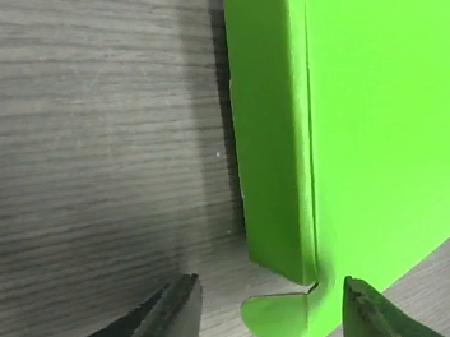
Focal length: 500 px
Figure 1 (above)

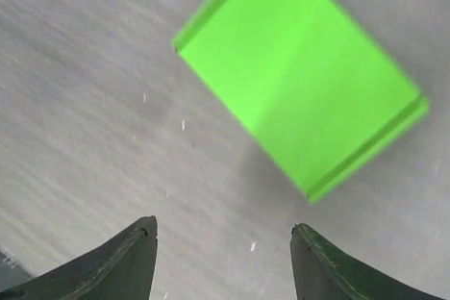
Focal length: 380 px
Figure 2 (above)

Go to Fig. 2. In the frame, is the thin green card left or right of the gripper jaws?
right
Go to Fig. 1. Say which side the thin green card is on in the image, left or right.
right
